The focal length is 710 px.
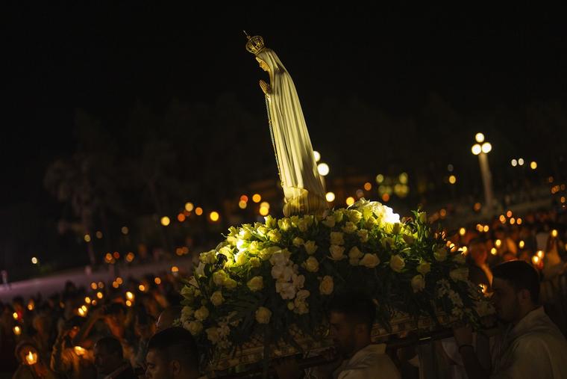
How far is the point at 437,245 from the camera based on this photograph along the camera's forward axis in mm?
5797

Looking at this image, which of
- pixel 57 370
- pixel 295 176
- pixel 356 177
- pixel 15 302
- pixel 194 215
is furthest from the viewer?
pixel 356 177

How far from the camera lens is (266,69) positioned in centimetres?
752

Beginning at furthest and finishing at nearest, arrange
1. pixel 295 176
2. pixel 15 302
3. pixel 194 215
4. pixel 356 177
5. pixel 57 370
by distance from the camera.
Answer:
1. pixel 356 177
2. pixel 194 215
3. pixel 15 302
4. pixel 57 370
5. pixel 295 176

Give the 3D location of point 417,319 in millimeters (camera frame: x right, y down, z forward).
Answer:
(1034, 1002, 5445)

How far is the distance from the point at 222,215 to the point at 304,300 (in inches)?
2278

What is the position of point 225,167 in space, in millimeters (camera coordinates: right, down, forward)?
(-5114, -1914, 62375)

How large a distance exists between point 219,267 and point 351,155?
65733mm

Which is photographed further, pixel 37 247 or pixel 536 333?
pixel 37 247

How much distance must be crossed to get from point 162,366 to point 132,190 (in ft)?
192

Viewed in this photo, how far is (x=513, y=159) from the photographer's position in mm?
60250

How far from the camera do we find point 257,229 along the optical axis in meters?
5.91

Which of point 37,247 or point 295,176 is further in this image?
point 37,247

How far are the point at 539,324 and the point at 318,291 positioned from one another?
160cm

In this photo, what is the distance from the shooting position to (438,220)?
6.33 m

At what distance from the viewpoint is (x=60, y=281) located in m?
41.1

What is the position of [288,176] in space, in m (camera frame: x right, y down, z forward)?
(0.05, -0.14, 7.39)

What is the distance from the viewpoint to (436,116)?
2741 inches

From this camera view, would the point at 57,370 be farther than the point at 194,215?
No

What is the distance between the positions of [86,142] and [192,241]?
475 inches

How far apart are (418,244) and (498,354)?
1.06m

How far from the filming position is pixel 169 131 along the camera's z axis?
6072cm

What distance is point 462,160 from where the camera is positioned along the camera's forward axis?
222 ft
